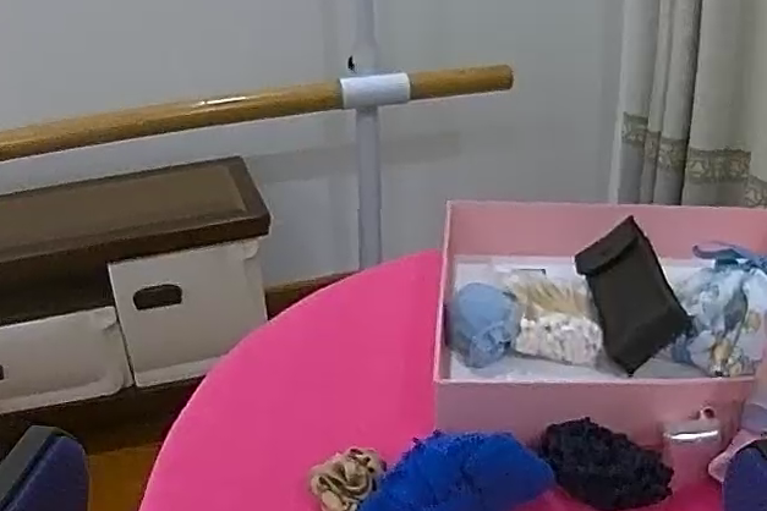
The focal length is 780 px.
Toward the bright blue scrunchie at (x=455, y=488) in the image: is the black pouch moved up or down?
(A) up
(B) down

(B)

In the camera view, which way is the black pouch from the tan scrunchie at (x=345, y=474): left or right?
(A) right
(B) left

(A)

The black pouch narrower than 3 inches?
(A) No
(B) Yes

(B)

